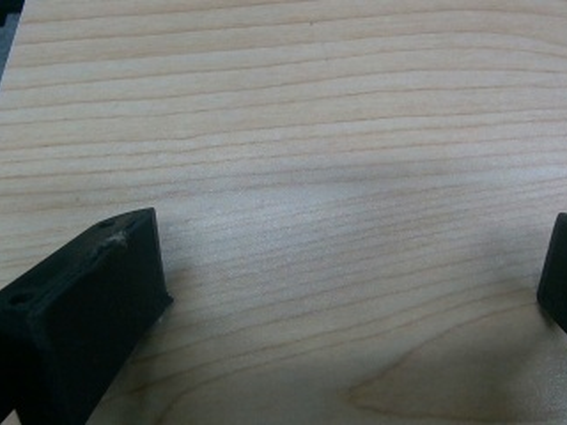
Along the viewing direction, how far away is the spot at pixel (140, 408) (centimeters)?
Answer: Around 9.4 cm.
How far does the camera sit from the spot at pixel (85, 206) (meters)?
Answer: Around 0.118 m.
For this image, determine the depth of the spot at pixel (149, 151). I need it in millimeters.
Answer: Around 124 mm.
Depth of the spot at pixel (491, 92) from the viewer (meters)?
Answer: Around 0.122 m.
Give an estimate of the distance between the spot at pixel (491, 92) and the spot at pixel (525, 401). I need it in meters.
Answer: Around 0.093 m.
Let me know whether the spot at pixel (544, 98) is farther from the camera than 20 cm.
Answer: No.
